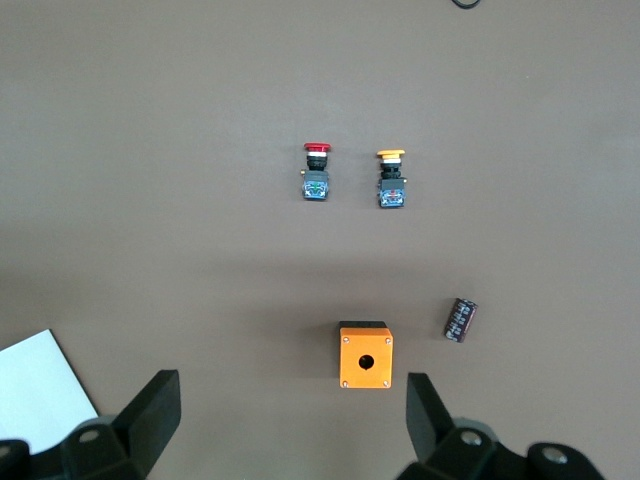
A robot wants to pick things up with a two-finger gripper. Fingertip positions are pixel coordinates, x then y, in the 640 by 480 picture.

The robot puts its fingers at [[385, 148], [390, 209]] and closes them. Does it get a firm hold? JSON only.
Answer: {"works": true}

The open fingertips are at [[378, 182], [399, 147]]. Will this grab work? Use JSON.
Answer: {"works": false, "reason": "finger_hits_object"}

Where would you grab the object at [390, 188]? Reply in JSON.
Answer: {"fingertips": [[371, 180], [409, 178]]}

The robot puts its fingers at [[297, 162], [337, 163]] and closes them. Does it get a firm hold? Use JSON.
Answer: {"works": true}

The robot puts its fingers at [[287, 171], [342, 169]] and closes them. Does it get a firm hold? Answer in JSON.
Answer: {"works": true}

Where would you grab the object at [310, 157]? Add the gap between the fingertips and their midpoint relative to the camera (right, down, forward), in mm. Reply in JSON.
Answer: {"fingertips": [[295, 170], [334, 172]], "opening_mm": 56, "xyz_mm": [-11, -101, 562]}

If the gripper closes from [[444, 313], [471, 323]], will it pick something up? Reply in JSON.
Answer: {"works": true}

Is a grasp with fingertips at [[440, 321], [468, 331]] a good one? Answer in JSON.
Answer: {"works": true}

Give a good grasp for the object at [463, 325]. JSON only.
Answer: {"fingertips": [[438, 312], [478, 323]]}

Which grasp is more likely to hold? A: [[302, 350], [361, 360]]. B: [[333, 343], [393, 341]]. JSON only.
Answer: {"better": "B", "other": "finger_hits_object"}

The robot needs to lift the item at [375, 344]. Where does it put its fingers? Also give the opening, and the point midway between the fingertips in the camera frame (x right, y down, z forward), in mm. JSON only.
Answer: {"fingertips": [[333, 352], [393, 353]], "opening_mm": 90, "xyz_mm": [61, 165, 572]}

